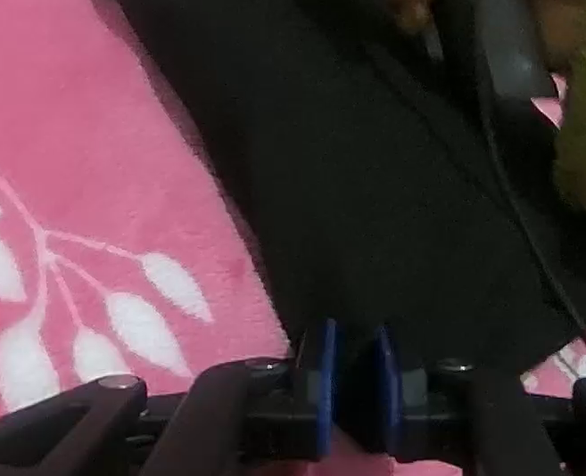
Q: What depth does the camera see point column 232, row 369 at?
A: Roughly 11.1 cm
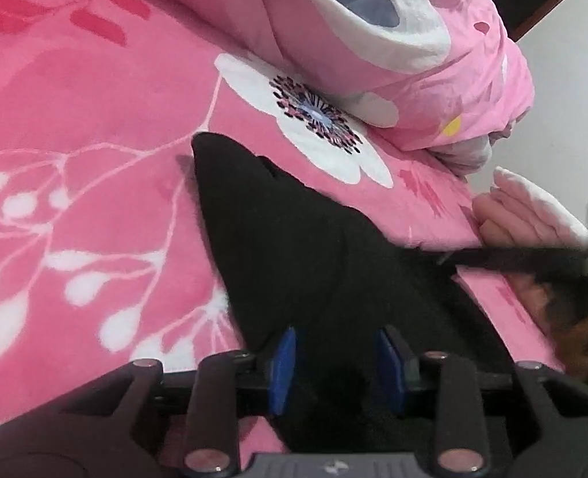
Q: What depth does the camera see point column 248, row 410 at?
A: Roughly 9.5 cm
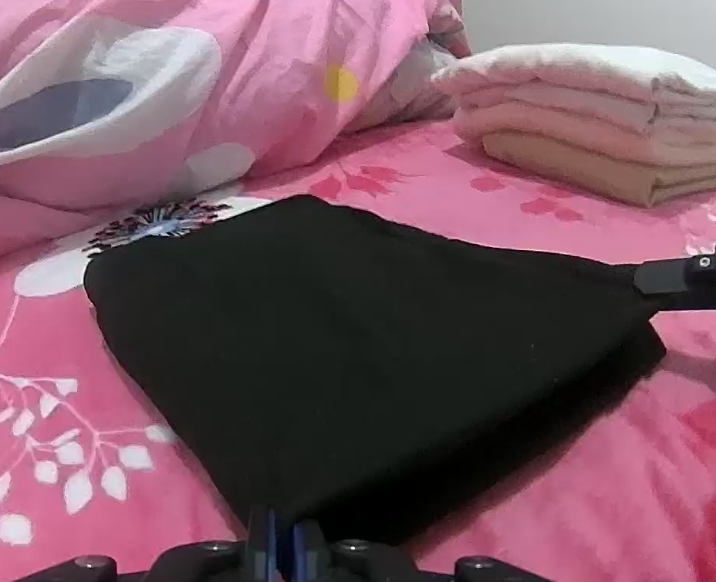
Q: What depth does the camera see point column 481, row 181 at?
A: Roughly 59.1 cm
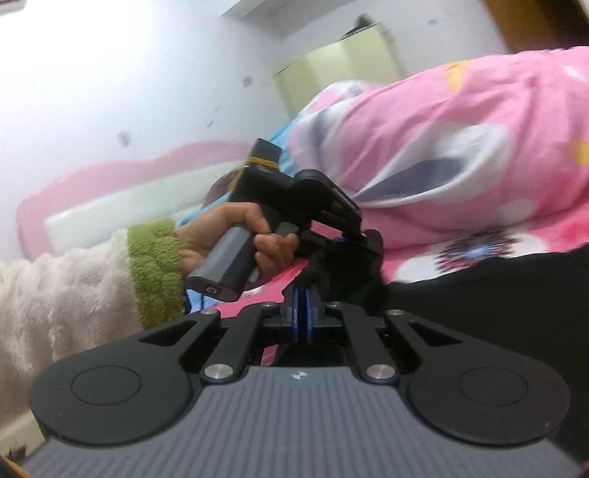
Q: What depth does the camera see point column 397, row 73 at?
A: Roughly 193.6 cm
